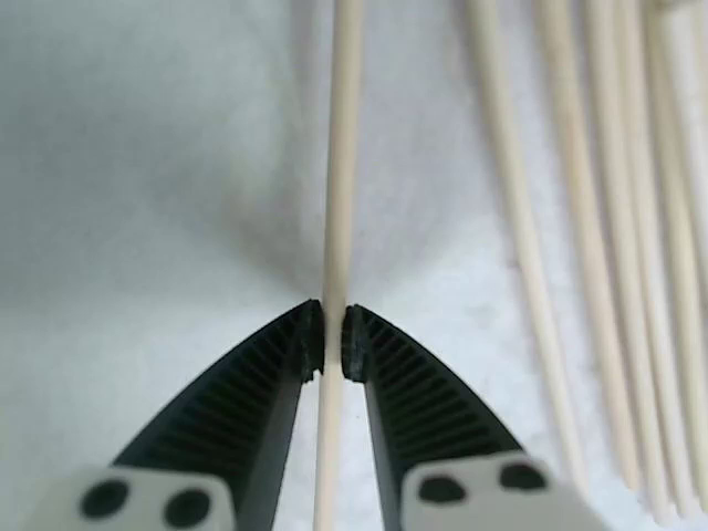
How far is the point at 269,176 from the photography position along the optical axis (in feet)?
0.436

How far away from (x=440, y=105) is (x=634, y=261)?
7.6 cm

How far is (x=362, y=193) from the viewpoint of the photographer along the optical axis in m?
0.140

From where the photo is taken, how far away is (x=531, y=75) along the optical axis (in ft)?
0.436

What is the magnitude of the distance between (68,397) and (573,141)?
16.2 centimetres

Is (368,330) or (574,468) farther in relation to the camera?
(574,468)

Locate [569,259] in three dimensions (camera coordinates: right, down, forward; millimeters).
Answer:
(63, -2, 154)

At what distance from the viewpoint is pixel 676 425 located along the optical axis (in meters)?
0.175

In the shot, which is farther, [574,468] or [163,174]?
[574,468]

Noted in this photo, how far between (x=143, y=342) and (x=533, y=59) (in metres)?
0.133

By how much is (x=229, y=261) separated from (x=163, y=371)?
0.040 m

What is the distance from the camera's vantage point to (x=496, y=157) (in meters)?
0.141

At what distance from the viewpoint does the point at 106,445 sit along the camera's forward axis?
6.01 inches

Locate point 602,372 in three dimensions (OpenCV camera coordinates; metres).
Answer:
(0.080, 0.036, 0.168)

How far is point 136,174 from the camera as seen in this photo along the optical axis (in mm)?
129

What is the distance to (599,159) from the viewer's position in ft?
0.469

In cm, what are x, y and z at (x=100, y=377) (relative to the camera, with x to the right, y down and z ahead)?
(-7.7, 3.3, 14.6)

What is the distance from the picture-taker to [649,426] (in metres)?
0.174

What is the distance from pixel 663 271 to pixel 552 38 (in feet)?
0.263
